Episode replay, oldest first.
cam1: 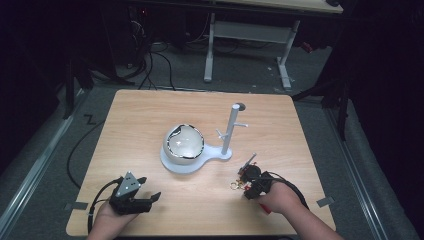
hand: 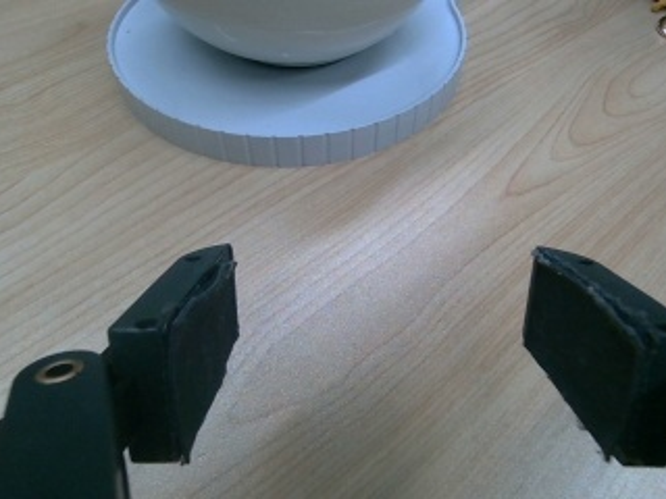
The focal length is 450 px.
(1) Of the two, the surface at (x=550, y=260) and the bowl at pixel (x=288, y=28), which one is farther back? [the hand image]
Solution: the bowl at pixel (x=288, y=28)
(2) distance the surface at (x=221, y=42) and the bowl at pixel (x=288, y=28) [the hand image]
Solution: ~2.9 cm
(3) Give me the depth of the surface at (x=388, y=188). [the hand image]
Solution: ~17.5 cm
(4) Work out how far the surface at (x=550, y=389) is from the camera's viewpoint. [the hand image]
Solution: ~13.2 cm
